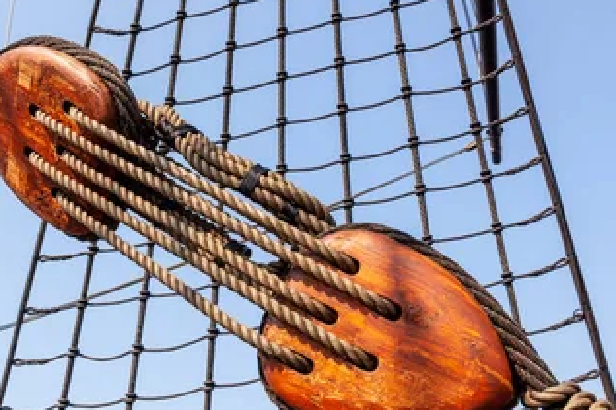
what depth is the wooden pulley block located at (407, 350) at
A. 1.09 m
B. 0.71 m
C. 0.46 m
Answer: A
